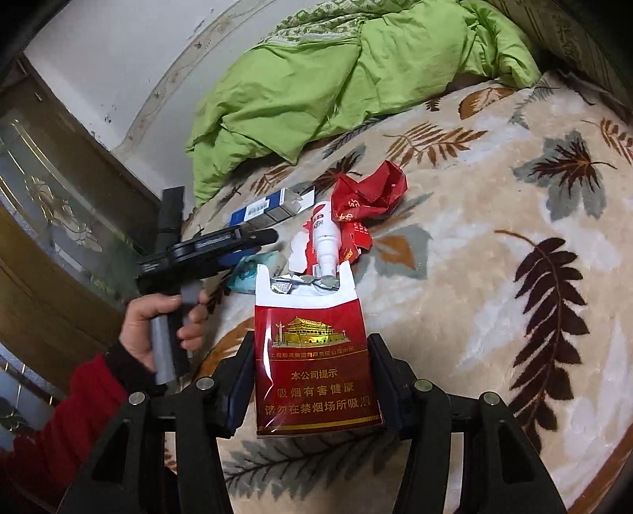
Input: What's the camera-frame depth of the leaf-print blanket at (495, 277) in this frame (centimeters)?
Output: ~13.8cm
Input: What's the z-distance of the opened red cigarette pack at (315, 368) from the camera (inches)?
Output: ~4.2in
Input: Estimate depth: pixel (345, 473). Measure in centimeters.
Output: ~11.7cm
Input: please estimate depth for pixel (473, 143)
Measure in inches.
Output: ~8.8in
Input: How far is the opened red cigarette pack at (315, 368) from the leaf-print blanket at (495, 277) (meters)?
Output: ~0.140m
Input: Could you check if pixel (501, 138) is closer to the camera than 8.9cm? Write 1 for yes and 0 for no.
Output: 0
